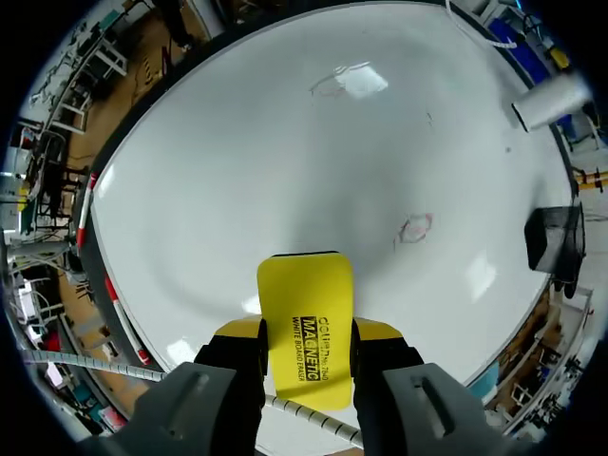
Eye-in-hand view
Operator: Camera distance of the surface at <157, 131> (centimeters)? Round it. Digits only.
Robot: 17
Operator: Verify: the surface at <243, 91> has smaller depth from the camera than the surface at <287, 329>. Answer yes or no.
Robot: no
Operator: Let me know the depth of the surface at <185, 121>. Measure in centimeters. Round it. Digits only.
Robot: 17
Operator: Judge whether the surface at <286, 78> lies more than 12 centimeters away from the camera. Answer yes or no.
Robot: yes
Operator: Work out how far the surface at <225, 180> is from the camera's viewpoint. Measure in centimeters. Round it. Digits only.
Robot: 17
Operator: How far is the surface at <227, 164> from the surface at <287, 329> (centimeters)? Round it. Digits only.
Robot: 15
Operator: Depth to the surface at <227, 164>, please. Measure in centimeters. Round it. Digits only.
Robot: 17
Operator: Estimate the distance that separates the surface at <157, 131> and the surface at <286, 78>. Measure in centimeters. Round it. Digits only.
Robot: 17
